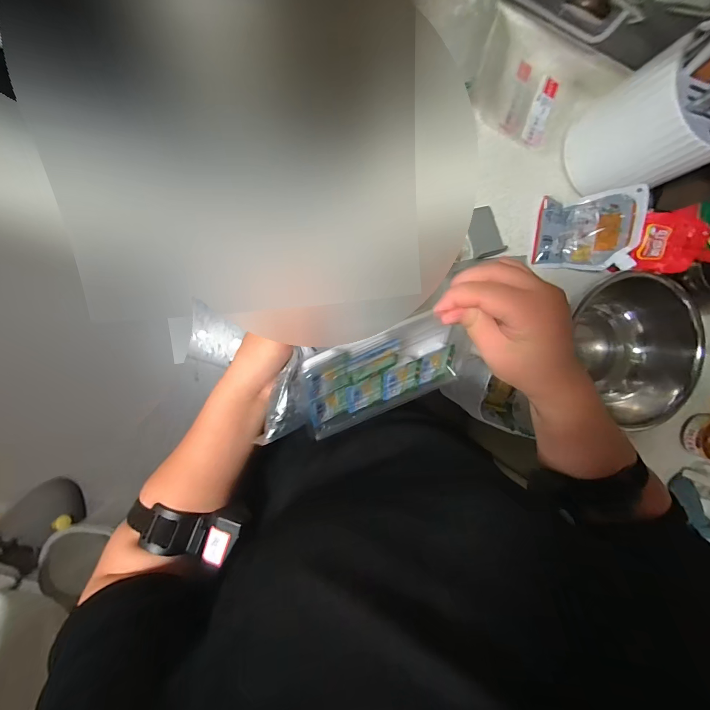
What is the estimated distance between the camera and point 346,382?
0.28 meters

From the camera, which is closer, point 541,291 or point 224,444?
point 541,291

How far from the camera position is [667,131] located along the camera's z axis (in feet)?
1.58

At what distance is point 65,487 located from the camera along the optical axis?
1113 millimetres

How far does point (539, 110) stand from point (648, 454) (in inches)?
32.25

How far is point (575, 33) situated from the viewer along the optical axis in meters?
0.56

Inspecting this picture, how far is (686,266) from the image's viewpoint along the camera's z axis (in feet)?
1.80

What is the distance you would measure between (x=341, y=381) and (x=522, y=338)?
0.14 meters

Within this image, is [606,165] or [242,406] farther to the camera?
[606,165]

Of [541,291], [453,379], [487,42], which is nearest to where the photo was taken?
[541,291]

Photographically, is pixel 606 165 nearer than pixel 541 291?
No

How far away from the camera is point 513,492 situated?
301 mm

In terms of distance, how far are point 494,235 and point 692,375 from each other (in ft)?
1.40

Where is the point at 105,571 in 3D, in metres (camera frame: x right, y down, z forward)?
(-0.208, 0.180, 0.278)

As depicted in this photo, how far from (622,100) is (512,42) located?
8.34 inches

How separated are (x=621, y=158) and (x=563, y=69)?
23.0 cm

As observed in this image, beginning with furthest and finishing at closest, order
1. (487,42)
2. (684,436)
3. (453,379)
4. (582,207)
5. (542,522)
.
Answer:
(684,436), (582,207), (487,42), (453,379), (542,522)

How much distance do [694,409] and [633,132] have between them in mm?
647

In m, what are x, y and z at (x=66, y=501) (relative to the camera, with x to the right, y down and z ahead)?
(-0.971, 0.495, 1.122)

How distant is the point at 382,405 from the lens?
33.0cm

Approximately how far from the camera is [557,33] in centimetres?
56.8

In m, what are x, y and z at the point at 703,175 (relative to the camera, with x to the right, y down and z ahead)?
(0.563, -0.290, 0.538)

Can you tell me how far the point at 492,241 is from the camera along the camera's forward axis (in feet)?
2.13
